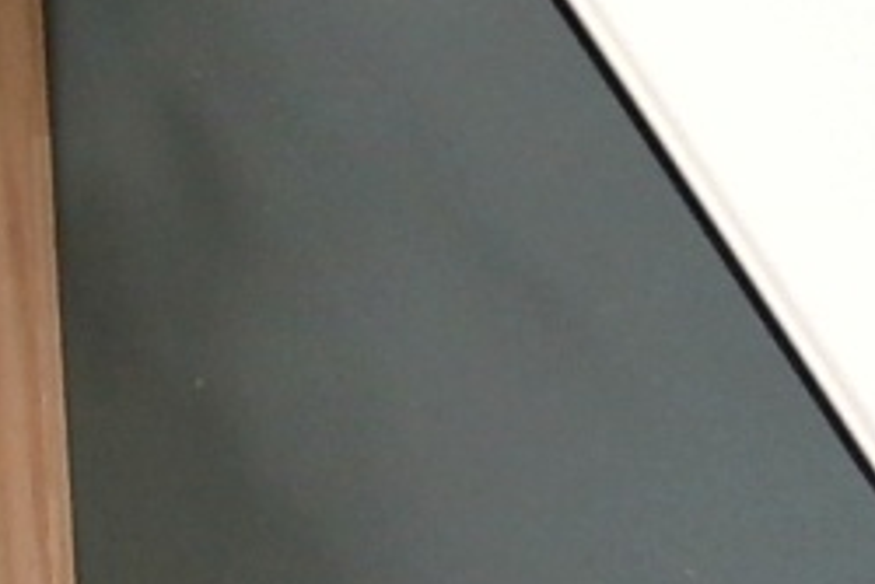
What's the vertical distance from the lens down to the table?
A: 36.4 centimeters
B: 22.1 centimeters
A
